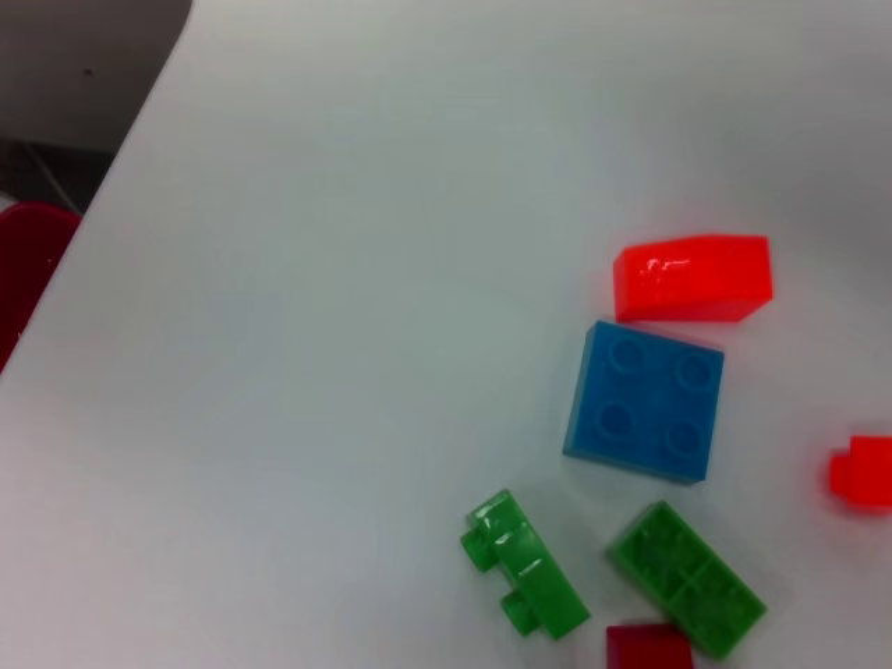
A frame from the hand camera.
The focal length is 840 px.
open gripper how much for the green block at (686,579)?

17 mm, roughly.

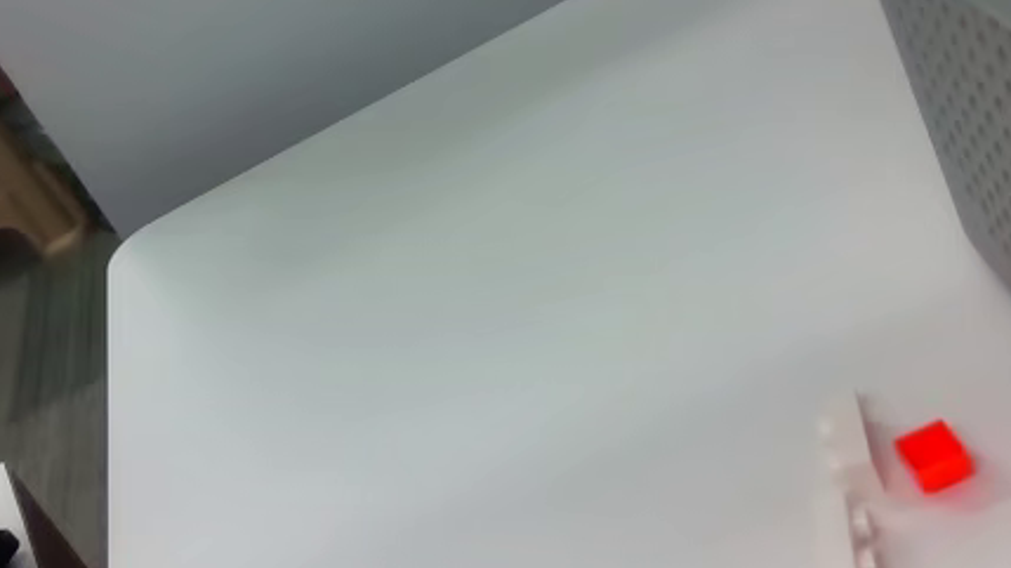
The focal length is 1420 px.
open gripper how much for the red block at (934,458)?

17 mm, roughly.

